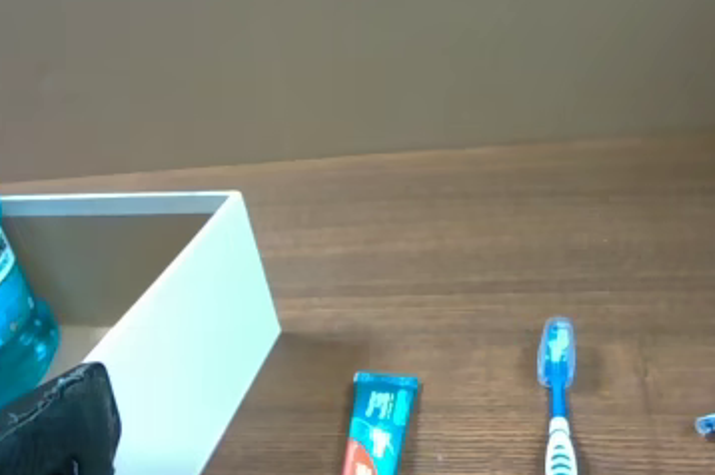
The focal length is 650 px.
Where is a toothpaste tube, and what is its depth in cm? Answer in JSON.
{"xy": [384, 392], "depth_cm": 33.6}
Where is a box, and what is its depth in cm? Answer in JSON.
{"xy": [140, 262], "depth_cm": 38.6}
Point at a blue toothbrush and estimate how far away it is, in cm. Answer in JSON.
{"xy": [558, 360], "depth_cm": 33.2}
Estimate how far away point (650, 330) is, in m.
0.37
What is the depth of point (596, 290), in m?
0.41
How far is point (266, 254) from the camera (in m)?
0.49
